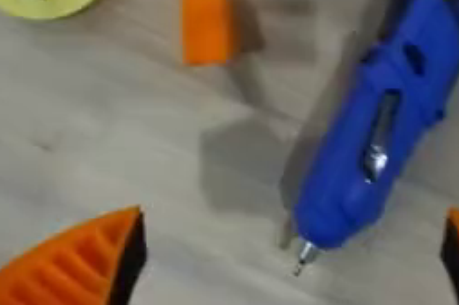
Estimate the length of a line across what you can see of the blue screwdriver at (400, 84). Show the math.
Actual size ~ 5.3 cm
Edge pixels: (358, 61), (445, 108)
Size in the image = sqrt((445 - 358)**2 + (108 - 61)**2) = 99 px
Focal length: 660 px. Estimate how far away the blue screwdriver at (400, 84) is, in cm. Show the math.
Distance = focal length * actual size / size in the image = 660 * 5.3 / 99 = 35.3 cm
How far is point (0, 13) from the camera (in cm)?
37.1
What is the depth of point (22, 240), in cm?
40.7
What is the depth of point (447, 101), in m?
0.383
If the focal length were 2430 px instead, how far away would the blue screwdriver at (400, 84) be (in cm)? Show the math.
Distance = focal length * actual size / size in the image = 2430 * 5.3 / 99 = 130.1 cm
